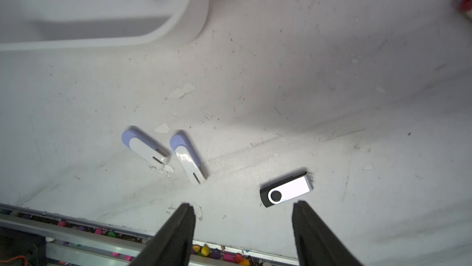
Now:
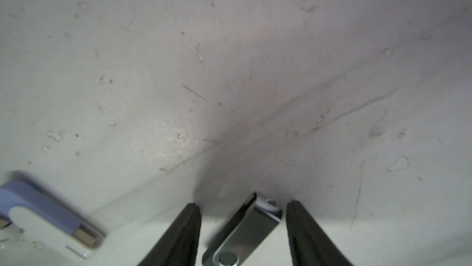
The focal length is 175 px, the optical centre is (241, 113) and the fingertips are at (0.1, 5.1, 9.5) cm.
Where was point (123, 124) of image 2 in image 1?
[241, 118]
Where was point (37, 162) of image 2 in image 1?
[193, 128]
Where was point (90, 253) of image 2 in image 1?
[203, 180]
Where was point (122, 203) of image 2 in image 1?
[225, 158]
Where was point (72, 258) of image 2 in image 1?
[193, 181]
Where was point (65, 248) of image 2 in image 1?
[192, 174]
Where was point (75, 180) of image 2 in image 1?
[207, 141]
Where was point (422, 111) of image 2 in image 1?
[379, 141]
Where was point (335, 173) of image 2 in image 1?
[335, 164]
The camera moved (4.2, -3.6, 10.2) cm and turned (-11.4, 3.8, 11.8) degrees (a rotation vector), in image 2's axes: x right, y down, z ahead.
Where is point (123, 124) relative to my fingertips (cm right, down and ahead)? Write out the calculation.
Same point in image 1: (241, 118)
Lens distortion: small
With the camera's turn undone = (241, 118) rotated by (11.4, -3.8, -11.8) degrees = (227, 84)
Parallax in x = 227 - 123 = 104 px
Pixels from centre = 227 - 241 = -14 px
Depth = (focal length * move right - pixels from centre * move ahead) / parallax = (175 * 4.2 - (-14) * 10.2) / 104 = (735 - (-142.8)) / 104 = 877.8 / 104 = 8.4 cm
Right of the camera = (x - centre x) * depth / focal length = (123 - 241) * 8.4 / 175 = -5.7 cm
Down from the camera = (y - centre y) * depth / focal length = (124 - 113) * 8.4 / 175 = 0.5 cm
Offset = (right, down, depth) - fingertips = (-5.7, 0.5, 8.4) - (0.1, 5.1, 9.5) = (-5.8, -4.6, -1.1) cm
Would closing now pinch that exact spot? no
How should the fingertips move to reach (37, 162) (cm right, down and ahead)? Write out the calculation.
Same point in image 1: (193, 128)
Lens distortion: small
With the camera's turn undone = (193, 128) rotated by (11.4, -3.8, -11.8) degrees = (181, 104)
Parallax in x = 181 - 37 = 144 px
Pixels from centre = 181 - 241 = -60 px
Depth = (focal length * move right - pixels from centre * move ahead) / parallax = (175 * 4.2 - (-60) * 10.2) / 144 = (735 - (-612)) / 144 = 1347 / 144 = 9.4 cm
Right of the camera = (x - centre x) * depth / focal length = (37 - 241) * 9.4 / 175 = -11.0 cm
Down from the camera = (y - centre y) * depth / focal length = (162 - 113) * 9.4 / 175 = 2.6 cm
Offset = (right, down, depth) - fingertips = (-11.0, 2.6, 9.4) - (0.1, 5.1, 9.5) = (-11.1, -2.5, -0.1) cm
Would closing now pinch that exact spot? no
